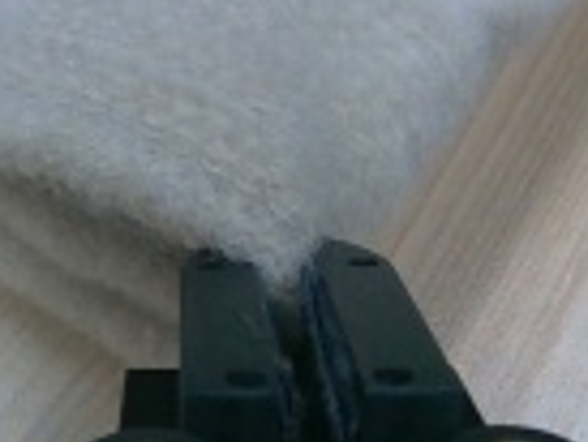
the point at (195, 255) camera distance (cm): 10.4
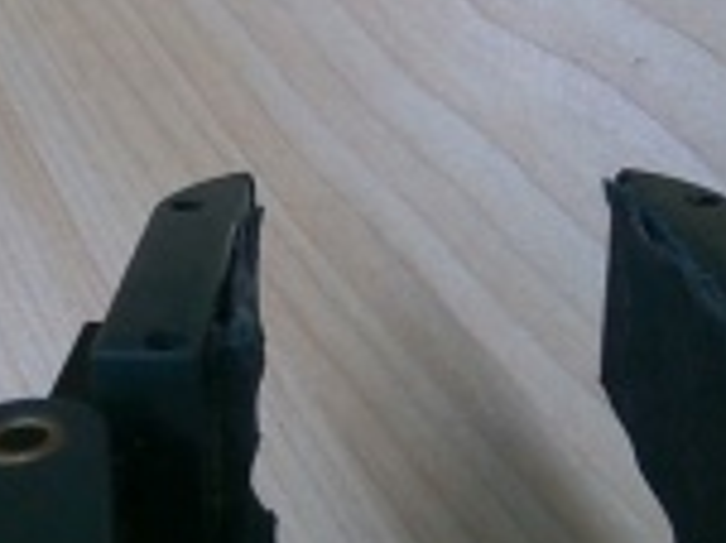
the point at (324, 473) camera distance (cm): 13.5
